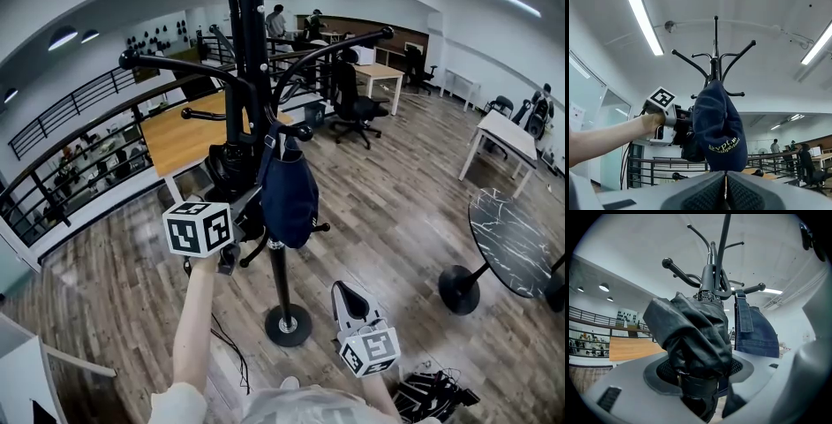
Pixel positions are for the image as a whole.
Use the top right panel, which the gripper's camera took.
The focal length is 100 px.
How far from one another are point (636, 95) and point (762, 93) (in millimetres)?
4030

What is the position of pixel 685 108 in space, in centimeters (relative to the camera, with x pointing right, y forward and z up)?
(-42.9, 293.0, -8.3)

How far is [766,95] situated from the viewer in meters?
2.738

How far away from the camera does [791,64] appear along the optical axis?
235.3 cm

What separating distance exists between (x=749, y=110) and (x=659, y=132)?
2.800 meters

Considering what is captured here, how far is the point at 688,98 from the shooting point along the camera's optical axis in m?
3.076

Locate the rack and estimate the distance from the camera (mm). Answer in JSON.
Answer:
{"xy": [715, 61], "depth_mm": 308}

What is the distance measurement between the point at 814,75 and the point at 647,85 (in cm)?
595.0

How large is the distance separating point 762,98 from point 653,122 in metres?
3.158

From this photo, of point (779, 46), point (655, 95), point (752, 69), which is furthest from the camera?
point (752, 69)

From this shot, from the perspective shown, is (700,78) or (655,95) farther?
(700,78)

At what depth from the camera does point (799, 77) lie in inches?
97.09

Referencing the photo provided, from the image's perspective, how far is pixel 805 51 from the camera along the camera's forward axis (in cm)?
186.5

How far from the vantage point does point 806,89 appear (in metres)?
2.574

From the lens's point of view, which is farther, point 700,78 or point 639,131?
point 700,78

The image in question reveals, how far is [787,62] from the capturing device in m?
2.361

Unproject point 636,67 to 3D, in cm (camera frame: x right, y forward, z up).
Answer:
(-200.3, 303.6, 117.6)

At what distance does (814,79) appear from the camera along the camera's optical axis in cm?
231.5
